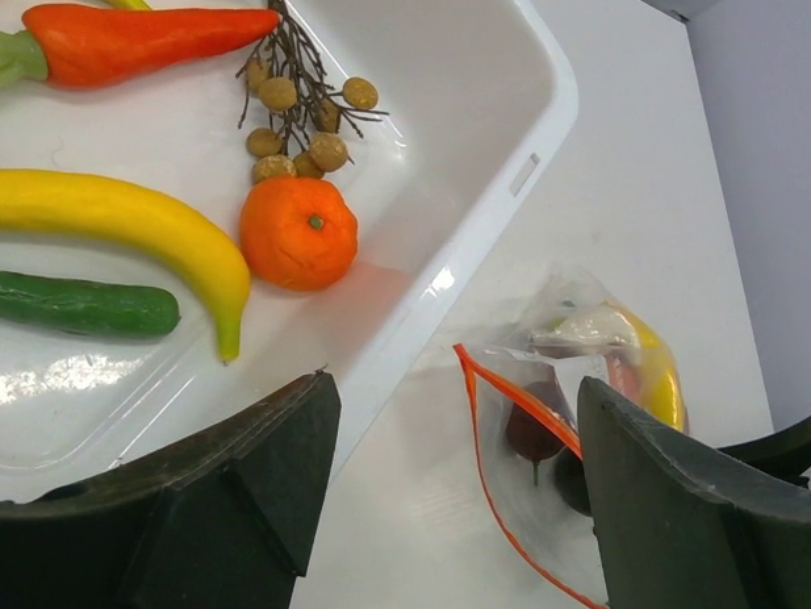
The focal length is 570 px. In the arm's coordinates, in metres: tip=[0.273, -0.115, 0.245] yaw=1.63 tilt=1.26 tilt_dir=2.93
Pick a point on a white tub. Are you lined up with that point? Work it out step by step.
White tub: at (486, 199)
Spot straight below the gripper: (205, 434)
Gap right in the image ≈ 0.090 m
Gap up in the image ≈ 0.122 m
Image right, in the arm's axes = (cos(yaw), sin(yaw)) = (cos(1.63), sin(1.63)) = (-0.059, 0.998)
Image up, in the arm's axes = (-sin(yaw), cos(yaw)) = (-0.998, -0.059)
Move = gap right * image right + gap up * image up = 0.090 * (-0.059, 0.998) + 0.122 * (-0.998, -0.059) = (-0.127, 0.083) m
New position = tip + move = (0.273, -0.115) + (-0.127, 0.083) = (0.146, -0.032) m
Length of the move = sqrt((-0.127)^2 + 0.083^2) = 0.152 m
Lined up (within 0.02 m)? 0.152 >= 0.02, so no
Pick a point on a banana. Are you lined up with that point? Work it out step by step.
Banana: at (104, 217)
Spot straight below the gripper: (205, 434)
Gap right in the image ≈ -0.071 m
Gap up in the image ≈ 0.103 m
Image right, in the arm's axes = (cos(yaw), sin(yaw)) = (cos(1.63), sin(1.63)) = (-0.059, 0.998)
Image up, in the arm's axes = (-sin(yaw), cos(yaw)) = (-0.998, -0.059)
Move = gap right * image right + gap up * image up = -0.071 * (-0.059, 0.998) + 0.103 * (-0.998, -0.059) = (-0.099, -0.077) m
New position = tip + move = (0.273, -0.115) + (-0.099, -0.077) = (0.174, -0.192) m
Length of the move = sqrt((-0.099)^2 + (-0.077)^2) = 0.125 m
Lined up (within 0.02 m)? 0.125 >= 0.02, so no
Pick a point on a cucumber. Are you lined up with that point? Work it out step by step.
Cucumber: at (41, 300)
Spot straight below the gripper: (205, 434)
Gap right in the image ≈ -0.089 m
Gap up in the image ≈ 0.056 m
Image right, in the arm's axes = (cos(yaw), sin(yaw)) = (cos(1.63), sin(1.63)) = (-0.059, 0.998)
Image up, in the arm's axes = (-sin(yaw), cos(yaw)) = (-0.998, -0.059)
Move = gap right * image right + gap up * image up = -0.089 * (-0.059, 0.998) + 0.056 * (-0.998, -0.059) = (-0.051, -0.092) m
New position = tip + move = (0.273, -0.115) + (-0.051, -0.092) = (0.222, -0.207) m
Length of the move = sqrt((-0.051)^2 + (-0.092)^2) = 0.105 m
Lined up (within 0.02 m)? 0.105 >= 0.02, so no
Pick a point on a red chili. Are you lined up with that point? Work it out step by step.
Red chili: at (145, 41)
Spot straight below the gripper: (205, 434)
Gap right in the image ≈ -0.069 m
Gap up in the image ≈ 0.210 m
Image right, in the arm's axes = (cos(yaw), sin(yaw)) = (cos(1.63), sin(1.63)) = (-0.059, 0.998)
Image up, in the arm's axes = (-sin(yaw), cos(yaw)) = (-0.998, -0.059)
Move = gap right * image right + gap up * image up = -0.069 * (-0.059, 0.998) + 0.210 * (-0.998, -0.059) = (-0.206, -0.081) m
New position = tip + move = (0.273, -0.115) + (-0.206, -0.081) = (0.067, -0.196) m
Length of the move = sqrt((-0.206)^2 + (-0.081)^2) = 0.221 m
Lined up (within 0.02 m)? 0.221 >= 0.02, so no
